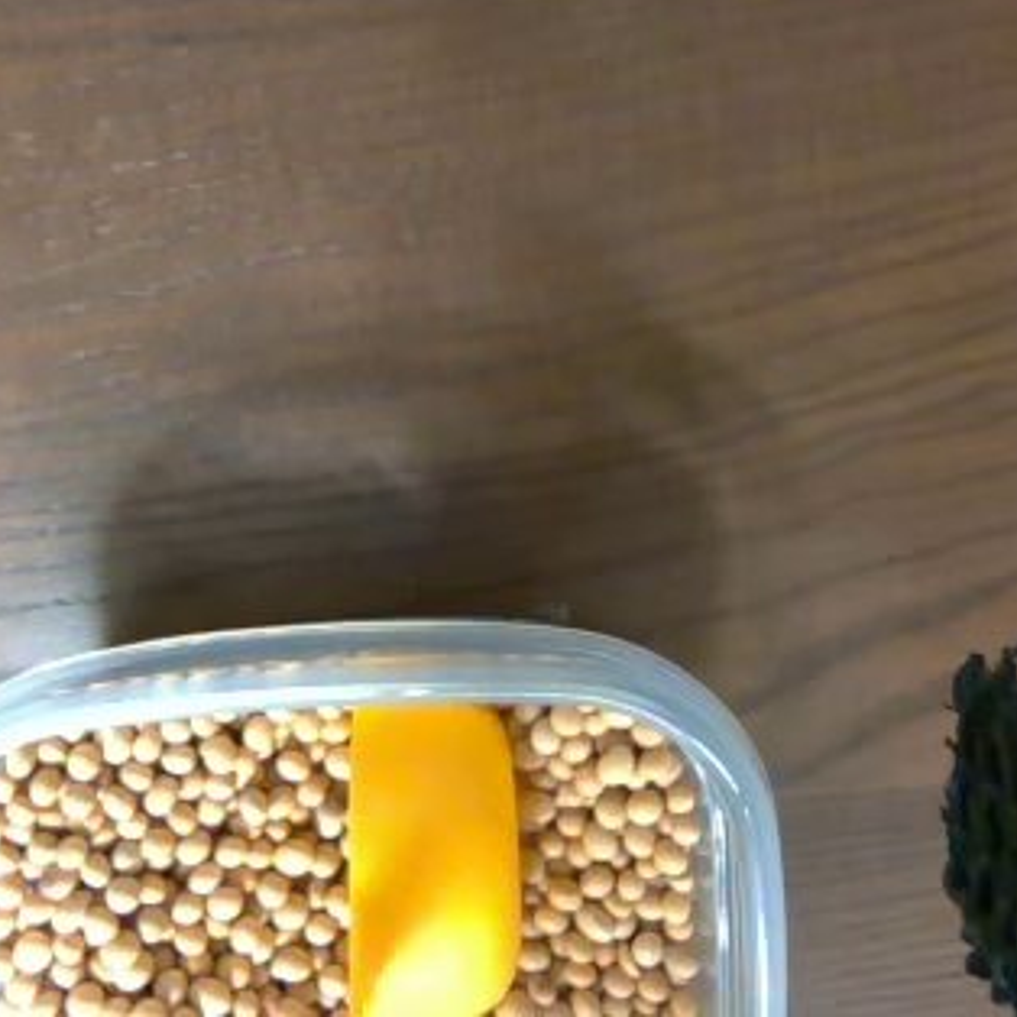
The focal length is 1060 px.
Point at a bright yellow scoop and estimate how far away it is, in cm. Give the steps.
Pixel: (435, 788)
Endpoints: (351, 861), (516, 861)
Size in the image = 516 - 351 = 165 px
Actual size ≈ 3.0 cm
Depth = focal length · actual size / size in the image = 1060 · 3.0 / 165 = 19.3 cm
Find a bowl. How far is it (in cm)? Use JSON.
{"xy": [383, 662], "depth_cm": 18.4}
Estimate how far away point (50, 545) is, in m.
0.254
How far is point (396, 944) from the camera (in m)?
0.181
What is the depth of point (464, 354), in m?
0.244
